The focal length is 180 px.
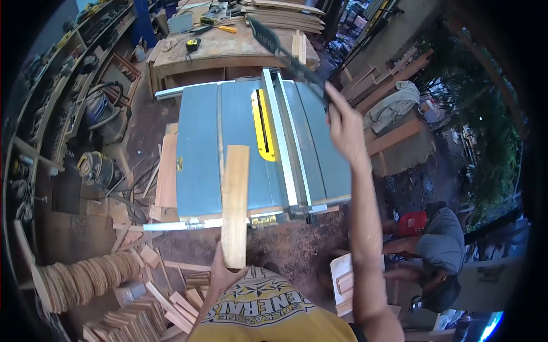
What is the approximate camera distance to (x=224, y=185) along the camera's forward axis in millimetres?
549

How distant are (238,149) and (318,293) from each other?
1480mm

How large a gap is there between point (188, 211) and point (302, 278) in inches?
48.24

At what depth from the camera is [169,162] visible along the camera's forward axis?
2.587ft

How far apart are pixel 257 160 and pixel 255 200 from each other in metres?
0.143

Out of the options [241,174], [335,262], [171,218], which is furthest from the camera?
[335,262]

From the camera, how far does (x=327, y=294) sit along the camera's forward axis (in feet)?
4.424

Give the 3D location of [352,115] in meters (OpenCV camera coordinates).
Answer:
(0.155, -0.117, 0.279)

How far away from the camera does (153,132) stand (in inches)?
54.44

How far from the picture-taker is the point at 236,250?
49.1 centimetres

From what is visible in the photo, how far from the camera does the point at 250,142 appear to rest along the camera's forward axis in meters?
0.621

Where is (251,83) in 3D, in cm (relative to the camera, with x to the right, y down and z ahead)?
(-6.8, -42.9, 70.1)

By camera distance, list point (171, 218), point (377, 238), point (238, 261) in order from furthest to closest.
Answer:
point (171, 218), point (238, 261), point (377, 238)

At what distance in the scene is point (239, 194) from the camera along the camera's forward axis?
1.773 feet

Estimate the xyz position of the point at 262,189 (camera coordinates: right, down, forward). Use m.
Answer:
(-0.014, 0.034, 0.583)

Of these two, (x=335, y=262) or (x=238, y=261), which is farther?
(x=335, y=262)

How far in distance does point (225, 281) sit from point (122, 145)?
178.2 centimetres

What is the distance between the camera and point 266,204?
57.5 cm

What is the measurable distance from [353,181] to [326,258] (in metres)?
1.343

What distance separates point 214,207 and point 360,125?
47.3 cm

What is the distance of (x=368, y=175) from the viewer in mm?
301

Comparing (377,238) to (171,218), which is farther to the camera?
(171,218)
